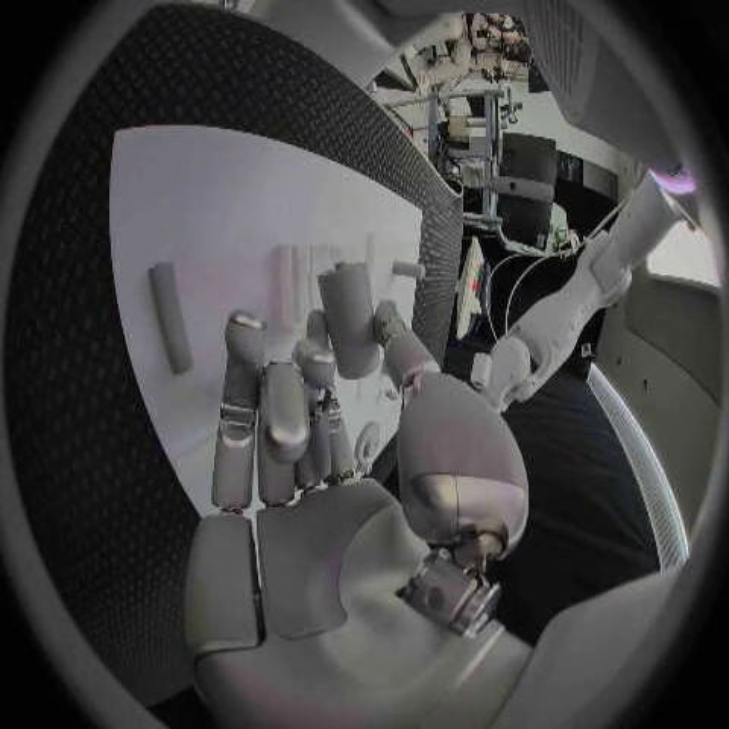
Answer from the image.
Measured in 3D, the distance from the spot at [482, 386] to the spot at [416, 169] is 31.8 centimeters.
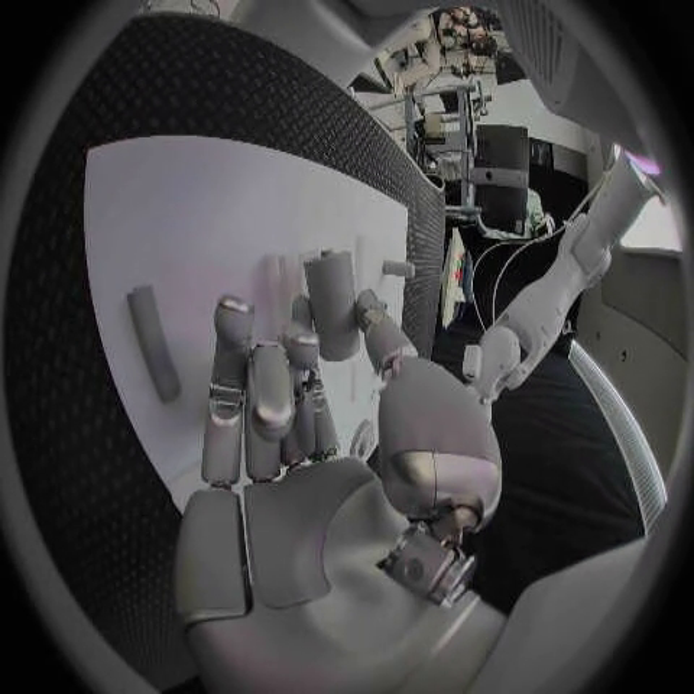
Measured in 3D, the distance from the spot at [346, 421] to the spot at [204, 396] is 19.2 centimeters.
